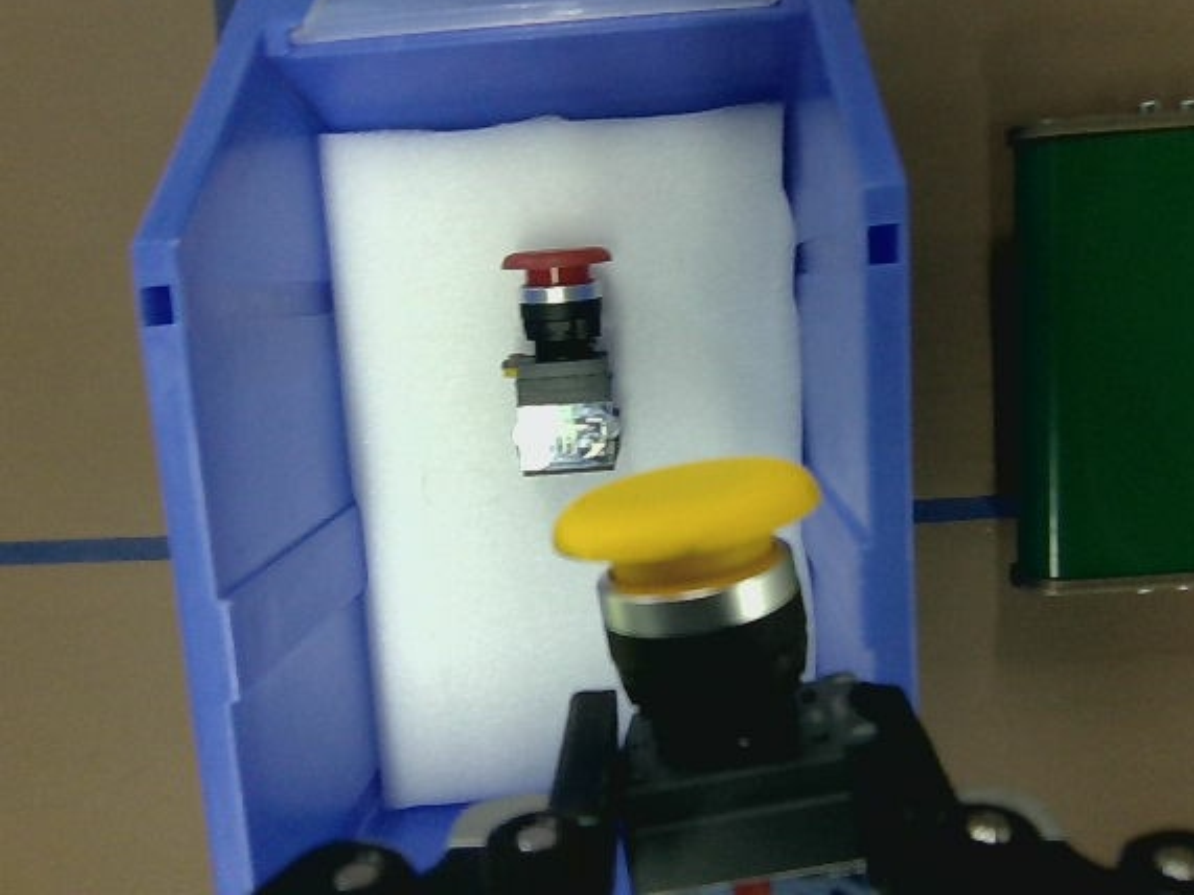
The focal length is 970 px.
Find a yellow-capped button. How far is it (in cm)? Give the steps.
Location: (684, 528)
Endpoints: (557, 548), (815, 505)
Size in the image = √((815 − 557)² + (548 − 505)²) = 262 px
Actual size ≈ 4.3 cm
Distance from the camera = focal length × actual size ÷ size in the image = 970 × 4.3 ÷ 262 = 15.9 cm
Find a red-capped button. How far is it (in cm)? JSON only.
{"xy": [565, 266], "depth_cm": 32.5}
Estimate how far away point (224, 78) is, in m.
0.300
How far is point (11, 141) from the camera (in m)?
0.382
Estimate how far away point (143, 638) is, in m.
0.407
